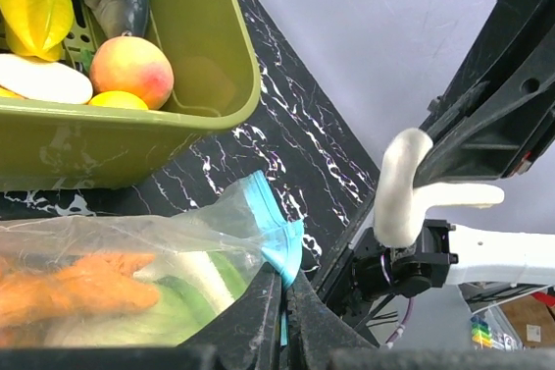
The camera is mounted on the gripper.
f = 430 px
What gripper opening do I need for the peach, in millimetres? Around 70 mm, I'd say.
